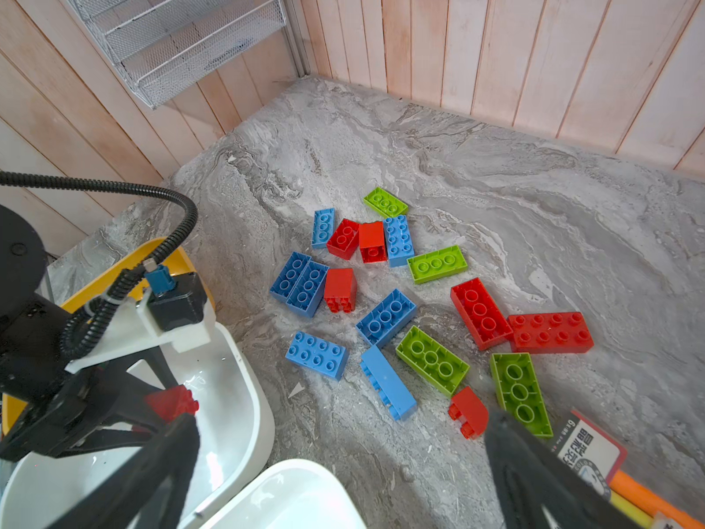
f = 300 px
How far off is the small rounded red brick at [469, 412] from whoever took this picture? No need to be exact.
26 cm

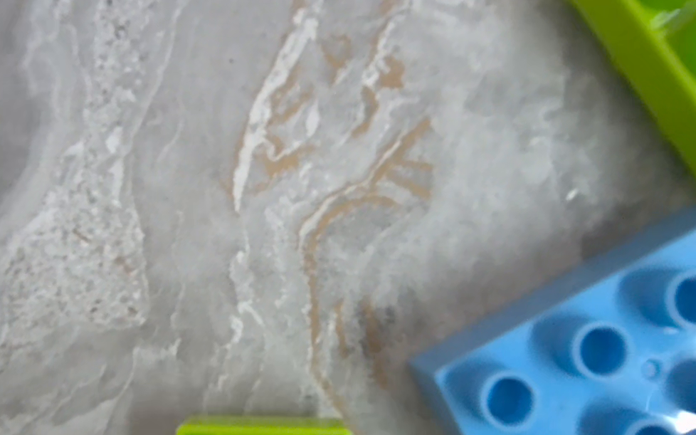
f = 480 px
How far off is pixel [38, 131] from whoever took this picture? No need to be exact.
10 cm

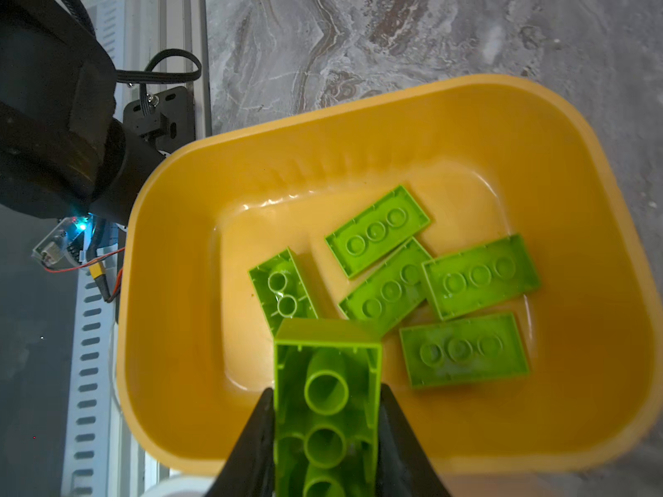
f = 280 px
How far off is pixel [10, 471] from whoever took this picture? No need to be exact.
21 cm

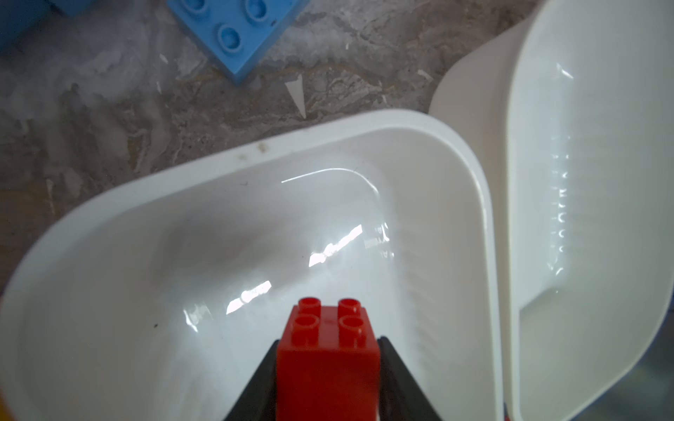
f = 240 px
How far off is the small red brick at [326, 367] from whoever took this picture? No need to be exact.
7 cm

